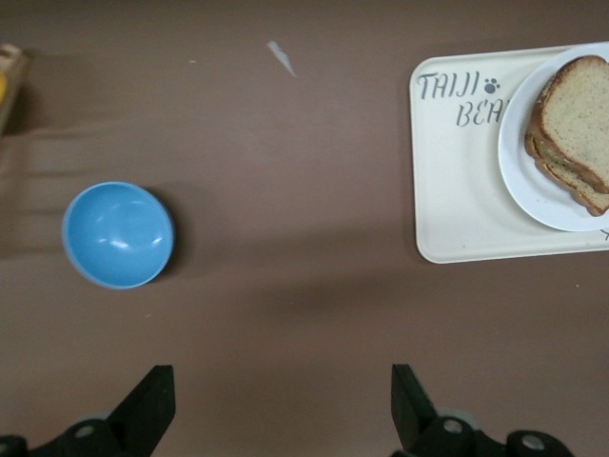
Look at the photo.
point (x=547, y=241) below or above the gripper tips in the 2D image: above
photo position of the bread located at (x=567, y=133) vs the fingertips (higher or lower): higher
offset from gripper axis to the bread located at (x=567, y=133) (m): right 0.307, then up 0.152
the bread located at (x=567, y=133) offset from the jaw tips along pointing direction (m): 0.268
